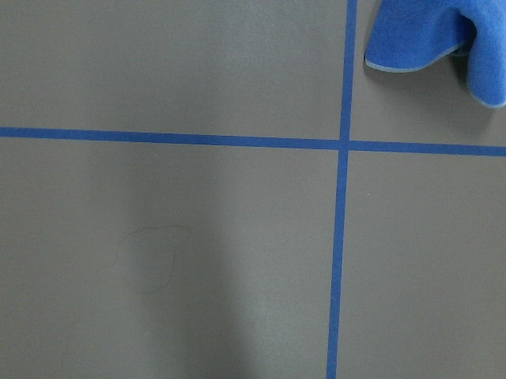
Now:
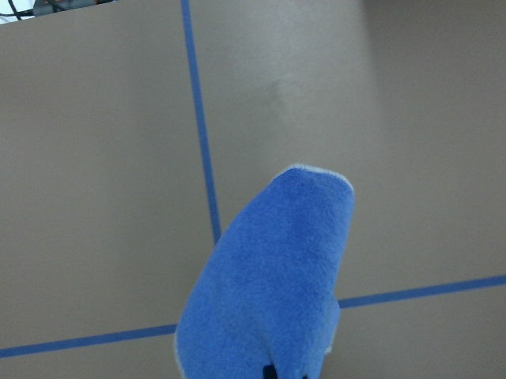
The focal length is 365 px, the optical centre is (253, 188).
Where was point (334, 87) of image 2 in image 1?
out of view
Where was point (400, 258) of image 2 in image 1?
[138, 100]
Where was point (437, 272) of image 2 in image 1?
[172, 122]
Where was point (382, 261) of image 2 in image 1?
[119, 99]
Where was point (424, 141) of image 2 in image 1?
out of view
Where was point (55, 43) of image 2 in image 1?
out of view
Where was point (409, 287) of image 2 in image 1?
[140, 131]
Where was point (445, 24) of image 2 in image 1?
out of view
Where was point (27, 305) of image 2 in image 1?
out of view
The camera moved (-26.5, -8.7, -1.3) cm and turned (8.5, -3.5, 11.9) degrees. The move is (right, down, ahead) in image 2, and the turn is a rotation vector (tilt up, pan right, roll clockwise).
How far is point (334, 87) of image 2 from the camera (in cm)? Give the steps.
Same point in image 1: out of view, so can't triangulate
Depth ≈ 42.2 cm
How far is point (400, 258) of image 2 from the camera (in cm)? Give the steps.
Same point in image 1: (138, 100)
Lens distortion: small
Without the rotation = (138, 100) rotated by (-8.5, 3.5, -11.9) degrees = (154, 179)
Parallax in x = 154 - 400 = -246 px
Pixels from centre = 154 - 253 = -99 px
Depth = (focal length · move right - pixels from centre · move ahead) / parallax = (365 · (-26.5) - (-99) · (-1.3)) / (-246) = (-9672.5 - 128.7) / (-246) = -9801.2 / (-246) = 39.8 cm
